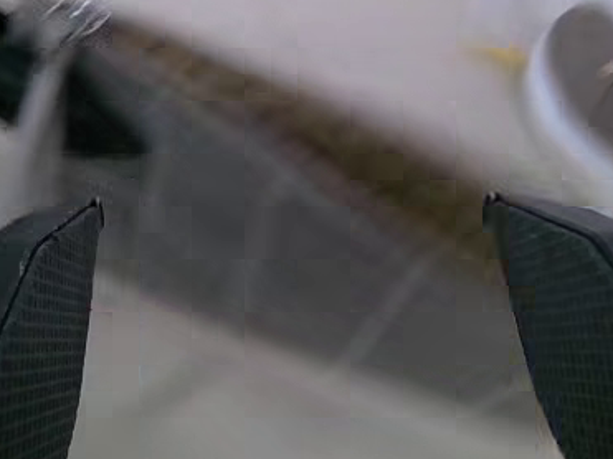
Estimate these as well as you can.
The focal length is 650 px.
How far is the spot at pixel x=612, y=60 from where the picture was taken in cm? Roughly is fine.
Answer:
46 centimeters
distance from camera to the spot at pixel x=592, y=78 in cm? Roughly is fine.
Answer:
46 centimeters
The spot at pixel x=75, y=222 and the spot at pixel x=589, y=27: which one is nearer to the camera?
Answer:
the spot at pixel x=75, y=222
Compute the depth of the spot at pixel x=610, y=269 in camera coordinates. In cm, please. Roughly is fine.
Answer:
8 centimeters
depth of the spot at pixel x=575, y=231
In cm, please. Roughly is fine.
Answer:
8 centimeters
